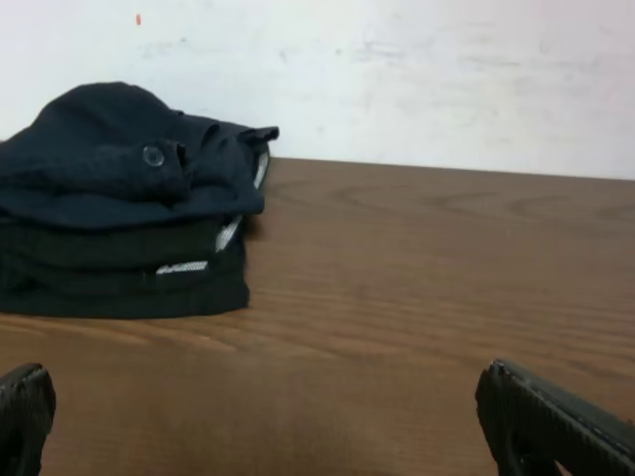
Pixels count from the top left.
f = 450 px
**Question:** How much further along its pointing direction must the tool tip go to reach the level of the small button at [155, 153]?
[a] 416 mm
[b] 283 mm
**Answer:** b

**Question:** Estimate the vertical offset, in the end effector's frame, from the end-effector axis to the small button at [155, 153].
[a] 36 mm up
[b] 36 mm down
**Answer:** b

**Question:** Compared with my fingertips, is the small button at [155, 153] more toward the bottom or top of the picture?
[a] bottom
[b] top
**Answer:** b

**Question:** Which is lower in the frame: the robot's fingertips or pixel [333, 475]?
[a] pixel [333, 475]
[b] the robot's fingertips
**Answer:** a

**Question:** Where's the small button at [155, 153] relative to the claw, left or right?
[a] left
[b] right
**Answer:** a

